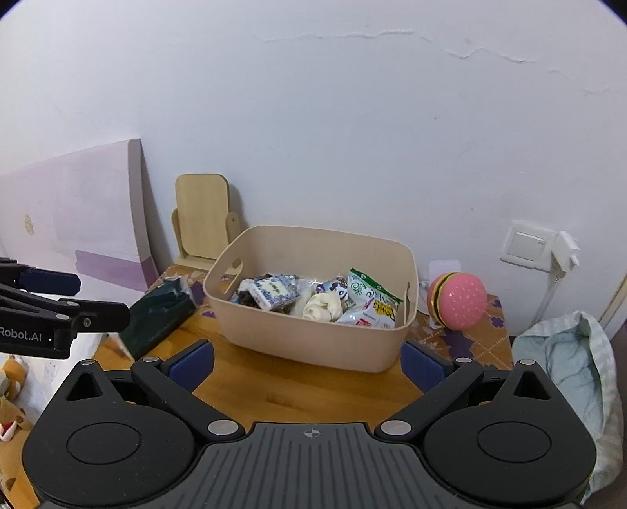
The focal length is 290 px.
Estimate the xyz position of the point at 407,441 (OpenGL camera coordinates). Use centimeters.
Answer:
(1.9, -3.7, -5.3)

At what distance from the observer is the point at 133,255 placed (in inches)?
24.08

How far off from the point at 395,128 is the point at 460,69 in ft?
0.527

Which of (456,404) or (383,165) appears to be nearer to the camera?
(456,404)

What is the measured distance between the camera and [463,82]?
1.173 ft

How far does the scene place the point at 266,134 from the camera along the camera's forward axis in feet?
1.587

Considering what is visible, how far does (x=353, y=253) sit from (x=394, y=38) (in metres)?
0.386

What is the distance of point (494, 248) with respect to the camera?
1.592 ft

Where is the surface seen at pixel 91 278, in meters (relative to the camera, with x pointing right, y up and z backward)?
(-0.713, -0.021, -0.709)

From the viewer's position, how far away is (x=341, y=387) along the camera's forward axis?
38.3 cm

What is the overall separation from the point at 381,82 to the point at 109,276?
0.816 m

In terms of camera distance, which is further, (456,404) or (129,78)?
(129,78)

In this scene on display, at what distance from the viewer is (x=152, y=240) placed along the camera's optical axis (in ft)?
2.239

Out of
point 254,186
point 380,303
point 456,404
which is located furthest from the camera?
point 254,186

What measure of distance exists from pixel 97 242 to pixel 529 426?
89.3 centimetres

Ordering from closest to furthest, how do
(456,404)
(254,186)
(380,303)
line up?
(456,404) → (380,303) → (254,186)

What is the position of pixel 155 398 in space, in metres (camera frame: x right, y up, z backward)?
(-0.045, -0.035, -0.066)

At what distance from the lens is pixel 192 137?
515mm

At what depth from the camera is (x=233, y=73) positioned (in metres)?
0.433

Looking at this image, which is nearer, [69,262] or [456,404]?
[456,404]

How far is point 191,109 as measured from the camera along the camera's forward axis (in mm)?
483

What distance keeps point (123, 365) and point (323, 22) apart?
669 millimetres

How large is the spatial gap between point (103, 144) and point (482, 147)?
86.4 centimetres
